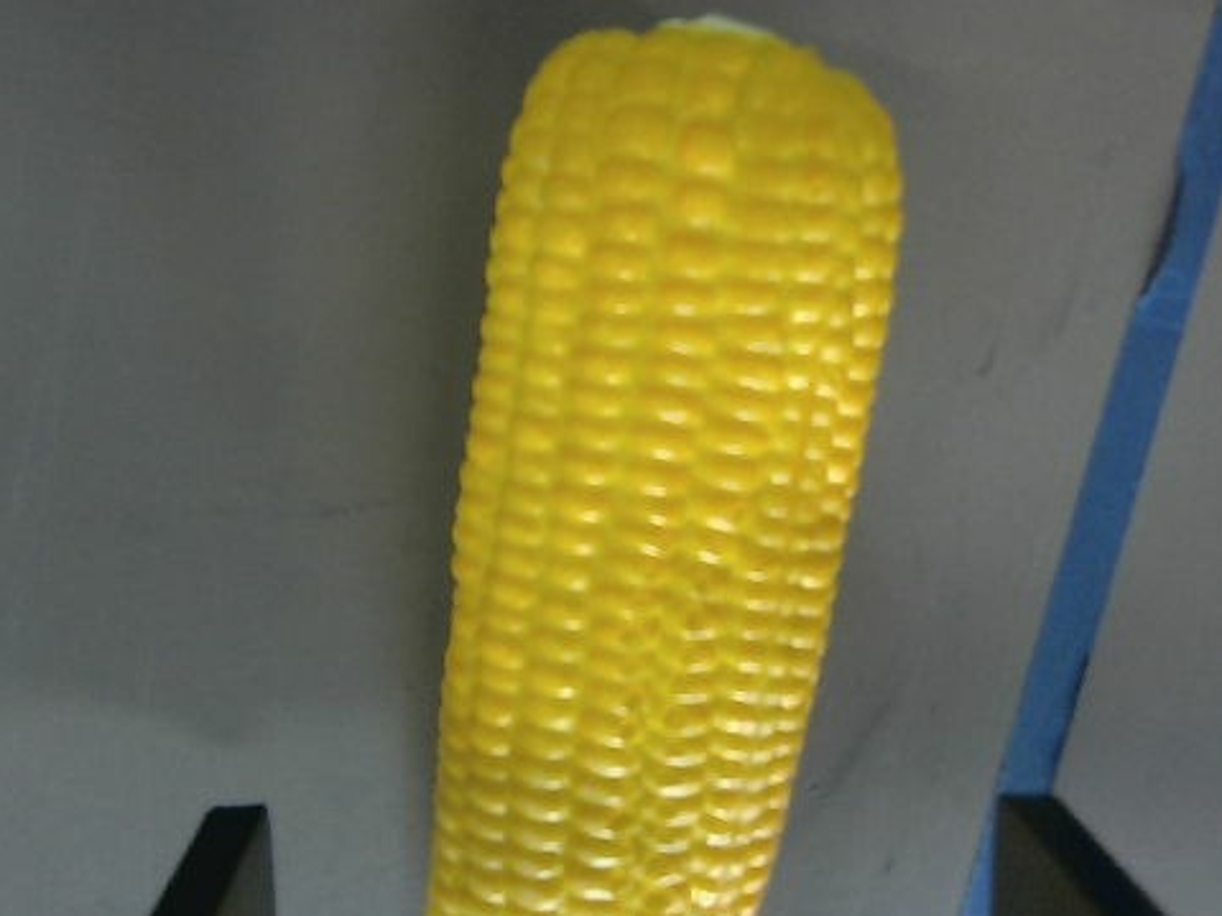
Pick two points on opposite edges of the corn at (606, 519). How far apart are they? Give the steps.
Actual size ≈ 4.8 cm
Opposite edges: (460, 501), (840, 550)
Size in the image = √((840 − 460)² + (550 − 501)²) = 383 px
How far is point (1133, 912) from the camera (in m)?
0.116
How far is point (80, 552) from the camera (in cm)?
17.1
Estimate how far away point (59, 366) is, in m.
0.167
